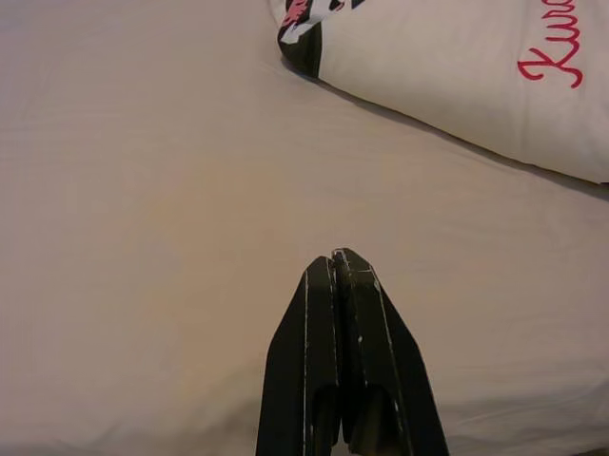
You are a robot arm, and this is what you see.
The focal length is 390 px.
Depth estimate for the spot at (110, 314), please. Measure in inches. 11.1
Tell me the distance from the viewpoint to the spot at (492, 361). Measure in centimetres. 25.6
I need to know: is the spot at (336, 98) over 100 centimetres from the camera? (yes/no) no
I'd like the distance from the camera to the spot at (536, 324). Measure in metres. 0.268
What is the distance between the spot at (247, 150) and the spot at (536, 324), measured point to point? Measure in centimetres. 27.1
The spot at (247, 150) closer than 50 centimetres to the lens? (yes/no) yes
